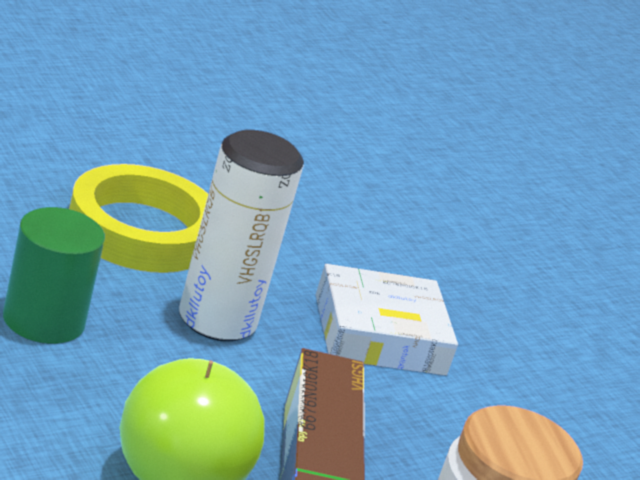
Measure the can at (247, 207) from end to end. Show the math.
Physical span ≈ 14.0 cm
Endpoints: (212, 339), (268, 132)
Span in the image = √((268 − 212)² + (339 − 132)²) = 214 px
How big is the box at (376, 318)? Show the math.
Physical span ≈ 9.2 cm
Endpoints: (319, 310), (452, 330)
Span in the image = √((452 − 319)² + (330 − 310)²) = 134 px
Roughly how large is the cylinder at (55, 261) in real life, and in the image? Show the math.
Physical span ≈ 8.4 cm
Endpoints: (40, 342), (66, 209)
Span in the image = √((66 − 40)² + (342 − 209)²) = 136 px
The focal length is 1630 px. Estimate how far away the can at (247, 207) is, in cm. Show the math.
Distance from the camera = focal length × physical span ÷ span in the image = 1630 × 14.0 ÷ 214 = 106.6 cm
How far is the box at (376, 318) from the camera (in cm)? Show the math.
Distance from the camera = focal length × physical span ÷ span in the image = 1630 × 9.2 ÷ 134 = 111.9 cm
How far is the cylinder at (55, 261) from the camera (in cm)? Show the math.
Distance from the camera = focal length × physical span ÷ span in the image = 1630 × 8.4 ÷ 136 = 100.7 cm
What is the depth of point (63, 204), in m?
1.163
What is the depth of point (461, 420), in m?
1.060
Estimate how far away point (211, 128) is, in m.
1.323
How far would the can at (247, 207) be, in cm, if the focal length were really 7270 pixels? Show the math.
Distance from the camera = focal length × physical span ÷ span in the image = 7270 × 14.0 ÷ 214 = 475.6 cm
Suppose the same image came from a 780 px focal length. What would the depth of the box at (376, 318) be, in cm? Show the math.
Distance from the camera = focal length × physical span ÷ span in the image = 780 × 9.2 ÷ 134 = 53.6 cm
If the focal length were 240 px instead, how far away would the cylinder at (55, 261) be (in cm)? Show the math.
Distance from the camera = focal length × physical span ÷ span in the image = 240 × 8.4 ÷ 136 = 14.8 cm
